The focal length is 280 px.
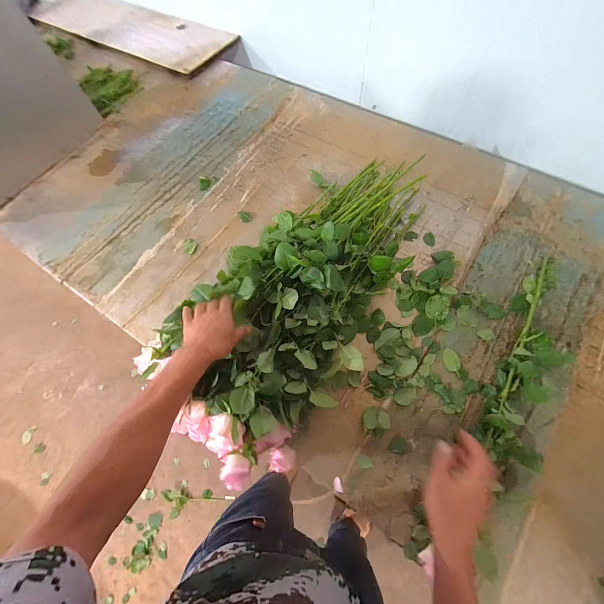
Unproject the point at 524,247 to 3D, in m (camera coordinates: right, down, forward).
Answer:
(0.557, -0.138, 0.703)

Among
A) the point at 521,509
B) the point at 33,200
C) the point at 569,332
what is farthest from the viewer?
the point at 33,200

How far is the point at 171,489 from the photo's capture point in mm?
1167

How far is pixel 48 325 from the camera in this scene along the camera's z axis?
4.907ft

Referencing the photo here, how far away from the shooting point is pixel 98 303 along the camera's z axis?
0.701 meters

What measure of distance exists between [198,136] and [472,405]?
1063 millimetres

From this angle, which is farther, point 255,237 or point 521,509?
point 255,237

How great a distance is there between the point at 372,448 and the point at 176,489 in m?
1.012

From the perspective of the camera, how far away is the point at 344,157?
844 millimetres

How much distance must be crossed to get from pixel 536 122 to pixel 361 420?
1004 mm

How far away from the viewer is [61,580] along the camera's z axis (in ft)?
0.700

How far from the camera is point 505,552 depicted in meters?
0.483

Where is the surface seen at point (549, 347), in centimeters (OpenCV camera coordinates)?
(52.3, 9.6, 59.3)

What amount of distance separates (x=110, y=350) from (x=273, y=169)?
1.287 m

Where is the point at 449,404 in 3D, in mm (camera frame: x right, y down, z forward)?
(304, 211, 577)

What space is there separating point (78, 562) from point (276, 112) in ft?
3.576

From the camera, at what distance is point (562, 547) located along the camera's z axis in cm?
49.0

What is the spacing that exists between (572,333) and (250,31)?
155.4cm

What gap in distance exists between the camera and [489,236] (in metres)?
0.716

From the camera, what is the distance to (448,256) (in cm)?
70.2

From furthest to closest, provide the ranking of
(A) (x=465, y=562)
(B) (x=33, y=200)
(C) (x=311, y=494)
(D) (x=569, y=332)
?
(C) (x=311, y=494) > (B) (x=33, y=200) > (D) (x=569, y=332) > (A) (x=465, y=562)

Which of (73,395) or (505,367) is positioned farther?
(73,395)

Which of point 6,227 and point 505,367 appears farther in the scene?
point 6,227
